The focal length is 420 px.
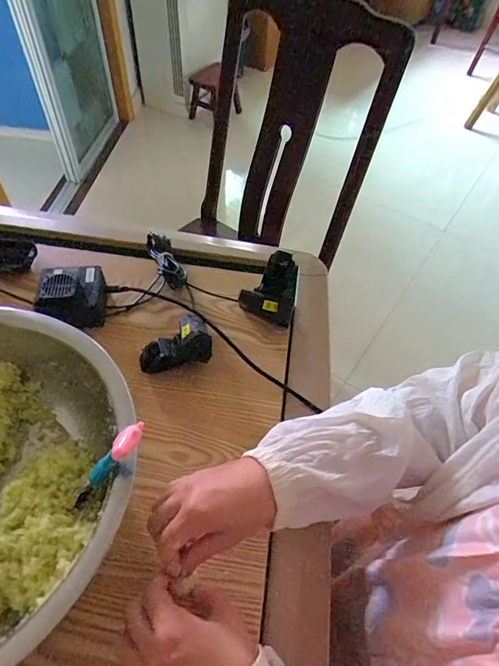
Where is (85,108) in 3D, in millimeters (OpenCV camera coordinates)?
(-804, -1096, 2062)

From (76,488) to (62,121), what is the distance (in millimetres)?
2006

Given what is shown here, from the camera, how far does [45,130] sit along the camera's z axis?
7.221ft

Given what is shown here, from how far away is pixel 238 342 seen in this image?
1.811 ft

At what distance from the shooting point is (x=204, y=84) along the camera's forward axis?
2.323 m

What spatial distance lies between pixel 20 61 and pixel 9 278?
77.61 inches

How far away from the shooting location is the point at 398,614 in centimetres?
35.9

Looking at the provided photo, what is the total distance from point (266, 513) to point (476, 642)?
162 mm

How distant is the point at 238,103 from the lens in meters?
2.460

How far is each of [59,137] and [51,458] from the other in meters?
2.015

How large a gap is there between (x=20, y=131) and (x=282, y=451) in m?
2.565

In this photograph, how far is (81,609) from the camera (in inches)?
14.45

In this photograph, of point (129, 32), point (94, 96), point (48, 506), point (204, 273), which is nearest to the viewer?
point (48, 506)

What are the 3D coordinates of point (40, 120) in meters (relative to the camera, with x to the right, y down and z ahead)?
(-1.143, -1.163, 2.309)

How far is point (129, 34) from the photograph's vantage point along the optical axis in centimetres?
234.3

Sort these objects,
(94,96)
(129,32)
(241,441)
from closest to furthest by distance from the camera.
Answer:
(241,441), (94,96), (129,32)

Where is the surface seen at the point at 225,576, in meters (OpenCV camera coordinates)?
(-0.022, 0.223, 0.387)

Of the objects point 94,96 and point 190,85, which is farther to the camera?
point 190,85

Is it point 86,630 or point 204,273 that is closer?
point 86,630

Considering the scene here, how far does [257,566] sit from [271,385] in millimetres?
192

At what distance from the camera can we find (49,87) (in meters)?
1.819

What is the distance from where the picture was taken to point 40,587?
33.5cm

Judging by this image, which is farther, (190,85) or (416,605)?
(190,85)
